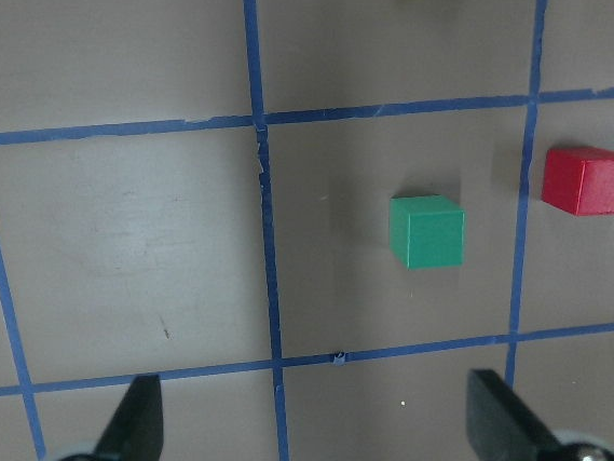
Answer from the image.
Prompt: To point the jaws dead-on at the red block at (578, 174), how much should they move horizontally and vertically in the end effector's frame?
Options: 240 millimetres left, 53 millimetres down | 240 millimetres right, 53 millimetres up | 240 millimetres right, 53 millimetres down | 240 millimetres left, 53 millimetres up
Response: 240 millimetres right, 53 millimetres up

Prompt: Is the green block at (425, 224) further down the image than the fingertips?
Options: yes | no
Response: no

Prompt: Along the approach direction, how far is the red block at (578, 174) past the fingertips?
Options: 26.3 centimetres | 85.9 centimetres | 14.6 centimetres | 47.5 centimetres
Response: 26.3 centimetres

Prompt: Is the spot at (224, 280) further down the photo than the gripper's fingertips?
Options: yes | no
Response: no

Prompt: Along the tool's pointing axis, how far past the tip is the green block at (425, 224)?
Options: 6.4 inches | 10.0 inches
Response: 10.0 inches

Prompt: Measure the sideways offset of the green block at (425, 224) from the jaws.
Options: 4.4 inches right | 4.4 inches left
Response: 4.4 inches right

